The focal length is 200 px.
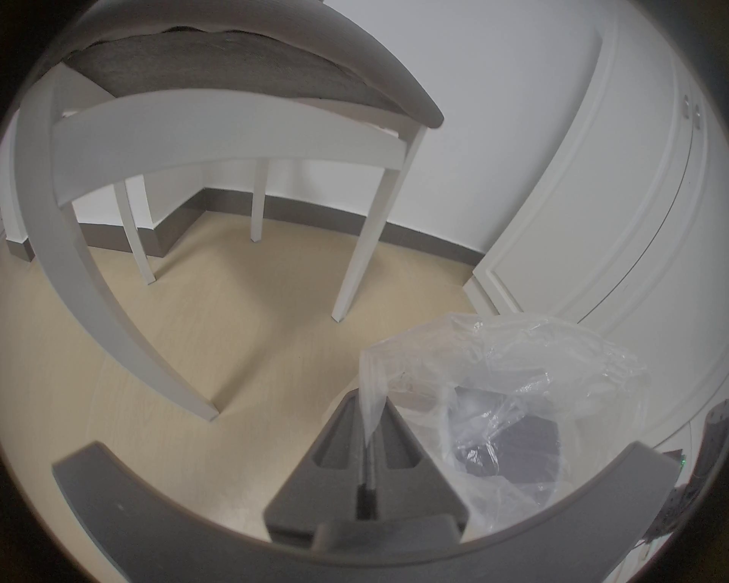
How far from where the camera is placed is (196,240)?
1.568 feet

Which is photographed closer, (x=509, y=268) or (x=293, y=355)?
(x=293, y=355)

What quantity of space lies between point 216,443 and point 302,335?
0.866ft

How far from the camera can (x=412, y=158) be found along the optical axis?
0.775 feet

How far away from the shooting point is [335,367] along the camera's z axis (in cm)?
39.0

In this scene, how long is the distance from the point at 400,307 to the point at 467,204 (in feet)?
1.78

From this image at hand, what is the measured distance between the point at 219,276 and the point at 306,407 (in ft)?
1.26

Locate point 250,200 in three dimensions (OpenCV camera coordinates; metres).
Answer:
(-0.407, -0.325, 0.603)

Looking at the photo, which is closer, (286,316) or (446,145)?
(286,316)

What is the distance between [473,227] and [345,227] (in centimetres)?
58.4

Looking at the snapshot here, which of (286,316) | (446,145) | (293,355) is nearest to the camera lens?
(293,355)

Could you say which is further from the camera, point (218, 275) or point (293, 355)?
point (218, 275)

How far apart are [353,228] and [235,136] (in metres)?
0.70

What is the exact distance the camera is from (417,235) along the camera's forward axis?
0.82 m

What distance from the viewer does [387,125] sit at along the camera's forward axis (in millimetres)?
215

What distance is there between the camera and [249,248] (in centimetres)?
53.4

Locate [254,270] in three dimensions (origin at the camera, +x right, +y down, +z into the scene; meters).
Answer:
(-0.296, -0.060, 0.488)

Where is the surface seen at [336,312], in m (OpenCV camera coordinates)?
(-0.066, 0.048, 0.457)

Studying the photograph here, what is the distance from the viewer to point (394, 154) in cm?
20.6

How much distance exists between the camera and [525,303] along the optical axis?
0.51m

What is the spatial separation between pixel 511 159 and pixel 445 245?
47.6 centimetres

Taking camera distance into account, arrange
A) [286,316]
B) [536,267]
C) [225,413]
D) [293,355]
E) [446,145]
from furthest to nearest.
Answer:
[446,145]
[536,267]
[286,316]
[293,355]
[225,413]

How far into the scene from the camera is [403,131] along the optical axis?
0.688 feet
